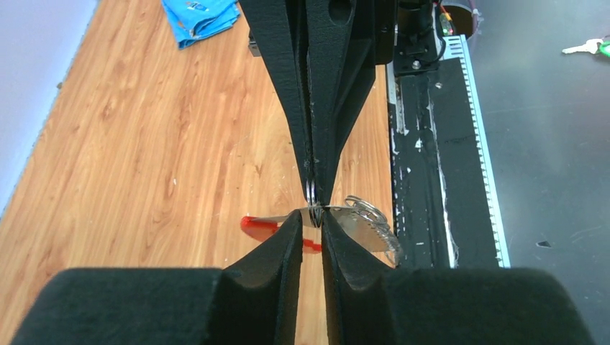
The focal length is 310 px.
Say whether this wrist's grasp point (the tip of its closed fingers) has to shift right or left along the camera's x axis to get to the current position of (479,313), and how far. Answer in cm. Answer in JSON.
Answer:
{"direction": "right", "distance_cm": 1.8}

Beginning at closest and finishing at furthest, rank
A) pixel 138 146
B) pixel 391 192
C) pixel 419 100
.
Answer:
pixel 391 192
pixel 419 100
pixel 138 146

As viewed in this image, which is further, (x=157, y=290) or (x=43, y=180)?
(x=43, y=180)

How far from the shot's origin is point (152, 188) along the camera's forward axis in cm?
52.7

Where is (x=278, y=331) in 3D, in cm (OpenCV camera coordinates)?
(-0.6, 3.2, 6.3)

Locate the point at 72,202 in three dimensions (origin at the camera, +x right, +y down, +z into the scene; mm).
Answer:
(-429, 48, 553)

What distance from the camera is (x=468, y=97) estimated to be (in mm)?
464

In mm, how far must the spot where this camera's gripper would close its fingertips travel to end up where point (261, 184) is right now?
343

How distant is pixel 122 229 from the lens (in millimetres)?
507

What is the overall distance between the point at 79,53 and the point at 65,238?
0.465 metres

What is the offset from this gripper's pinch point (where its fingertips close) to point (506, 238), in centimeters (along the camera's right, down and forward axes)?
(24.1, 6.0, 22.9)

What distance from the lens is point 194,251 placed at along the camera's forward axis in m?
0.463

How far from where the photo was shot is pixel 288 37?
0.113 meters

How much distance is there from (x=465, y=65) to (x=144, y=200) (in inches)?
22.41

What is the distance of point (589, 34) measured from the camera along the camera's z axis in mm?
461

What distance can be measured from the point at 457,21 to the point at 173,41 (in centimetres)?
56.9

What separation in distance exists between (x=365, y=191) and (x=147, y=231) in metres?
0.352

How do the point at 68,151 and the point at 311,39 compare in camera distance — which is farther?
the point at 68,151

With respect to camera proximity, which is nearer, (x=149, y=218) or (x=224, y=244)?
(x=224, y=244)

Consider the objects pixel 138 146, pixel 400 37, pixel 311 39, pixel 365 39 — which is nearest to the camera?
pixel 311 39

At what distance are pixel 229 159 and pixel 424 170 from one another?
1.006ft

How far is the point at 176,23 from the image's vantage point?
26.27 inches

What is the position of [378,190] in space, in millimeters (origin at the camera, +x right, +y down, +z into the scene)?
(97, 20, 440)

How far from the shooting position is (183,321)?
0.099 ft

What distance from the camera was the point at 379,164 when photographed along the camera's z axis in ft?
1.494

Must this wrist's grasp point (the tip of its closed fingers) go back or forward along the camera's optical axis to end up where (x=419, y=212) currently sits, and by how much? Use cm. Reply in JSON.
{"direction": "forward", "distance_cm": 26.6}

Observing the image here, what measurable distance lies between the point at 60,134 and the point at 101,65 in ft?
0.590
